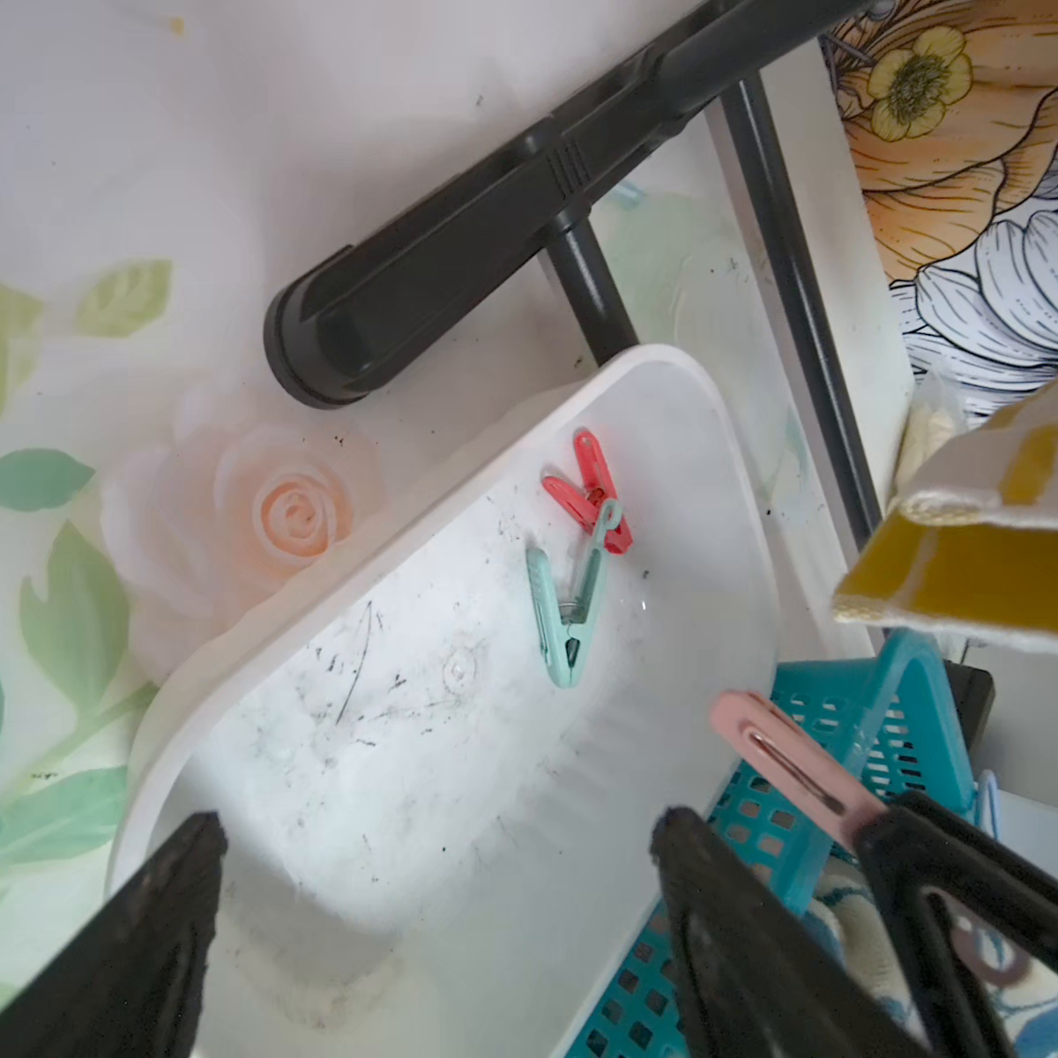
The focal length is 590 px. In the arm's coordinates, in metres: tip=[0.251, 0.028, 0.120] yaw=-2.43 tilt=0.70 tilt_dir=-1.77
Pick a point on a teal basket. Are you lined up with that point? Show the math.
Teal basket: pixel (875, 707)
Where the gripper would land if it went straight down: (251, 664)
Gap right in the image: about 0.200 m
Gap up in the image: about -0.026 m
Image right, in the arm's axes = (cos(yaw), sin(yaw)) = (cos(-2.43), sin(-2.43)) = (-0.757, -0.653)
Image up, in the arm's axes = (-sin(yaw), cos(yaw)) = (0.653, -0.757)
Move = gap right * image right + gap up * image up = 0.200 * (-0.757, -0.653) + (-0.026) * (0.653, -0.757) = (-0.168, -0.111) m
Goal = tip + move = (0.251, 0.028) + (-0.168, -0.111) = (0.083, -0.083) m
Length of the move = sqrt((-0.168)^2 + (-0.111)^2) = 0.201 m
Lined up (within 0.02 m)? 0.201 >= 0.02, so no
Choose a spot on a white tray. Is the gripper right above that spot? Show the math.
White tray: pixel (440, 799)
Where the gripper would land if it went straight down: (251, 664)
Gap right in the image: about 0.071 m
Gap up in the image: about -0.062 m
Image right, in the arm's axes = (cos(yaw), sin(yaw)) = (cos(-2.43), sin(-2.43)) = (-0.757, -0.653)
Image up, in the arm's axes = (-sin(yaw), cos(yaw)) = (0.653, -0.757)
Move = gap right * image right + gap up * image up = 0.071 * (-0.757, -0.653) + (-0.062) * (0.653, -0.757) = (-0.094, 0.001) m
Goal = tip + move = (0.251, 0.028) + (-0.094, 0.001) = (0.157, 0.029) m
Length of the move = sqrt((-0.094)^2 + 0.001^2) = 0.094 m
Lined up (within 0.02 m)? 0.094 >= 0.02, so no
